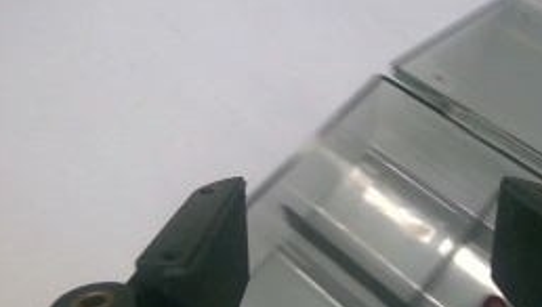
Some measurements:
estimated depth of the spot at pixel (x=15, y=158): 10 inches.
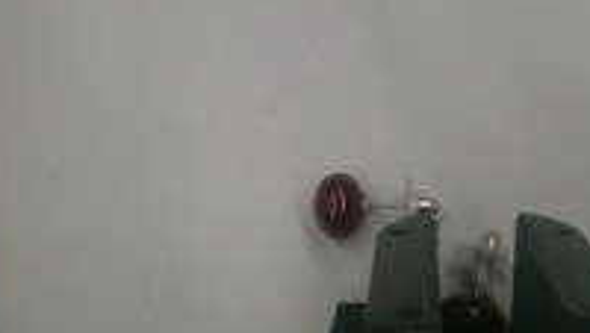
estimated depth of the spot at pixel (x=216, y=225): 5 inches.
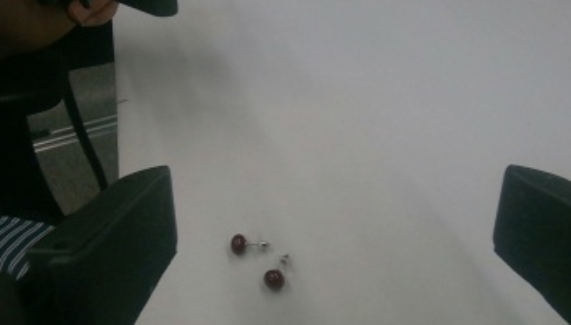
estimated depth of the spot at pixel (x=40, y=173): 16 inches.
